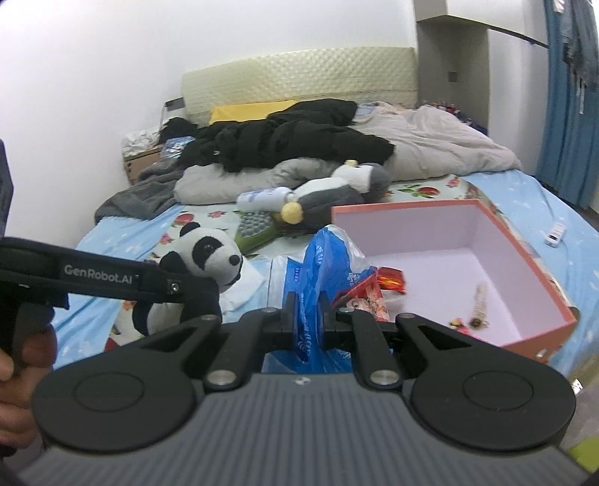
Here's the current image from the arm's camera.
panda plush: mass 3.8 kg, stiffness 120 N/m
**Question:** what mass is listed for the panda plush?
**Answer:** 3.8 kg

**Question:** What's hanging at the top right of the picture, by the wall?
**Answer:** A blue curtain and some clothing

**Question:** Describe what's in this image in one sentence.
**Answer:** A black gripper, with a hand at the left edge, faces a messy bed holding a blue plastic bag, a panda plush, an open pinkish box and rumpled dark and grey bedding.

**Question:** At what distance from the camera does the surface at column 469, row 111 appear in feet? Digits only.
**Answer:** 5.9

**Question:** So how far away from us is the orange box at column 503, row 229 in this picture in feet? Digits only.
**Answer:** 1.3

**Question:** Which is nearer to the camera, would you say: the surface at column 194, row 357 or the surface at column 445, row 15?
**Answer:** surface at column 194, row 357

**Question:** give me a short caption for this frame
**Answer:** Gripper view of a cluttered bed

